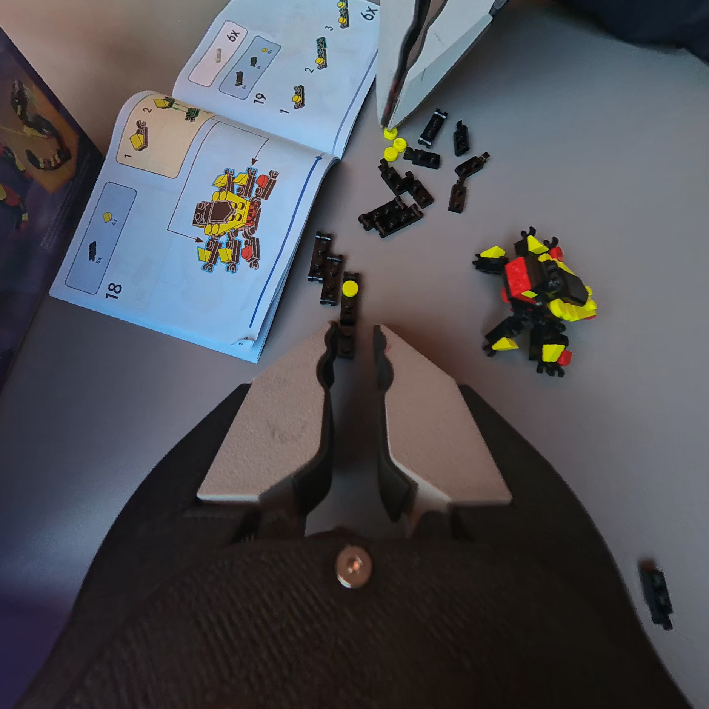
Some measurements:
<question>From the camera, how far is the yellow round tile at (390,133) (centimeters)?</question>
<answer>Estimated at 18.4cm.</answer>
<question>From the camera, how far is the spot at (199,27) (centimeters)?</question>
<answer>Estimated at 19.2cm.</answer>
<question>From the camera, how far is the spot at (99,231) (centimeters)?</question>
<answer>Estimated at 14.7cm.</answer>
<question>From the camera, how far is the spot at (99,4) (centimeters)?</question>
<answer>Estimated at 18.8cm.</answer>
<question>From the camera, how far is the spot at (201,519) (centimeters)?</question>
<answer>Estimated at 6.0cm.</answer>
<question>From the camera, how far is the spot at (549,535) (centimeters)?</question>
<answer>Estimated at 5.7cm.</answer>
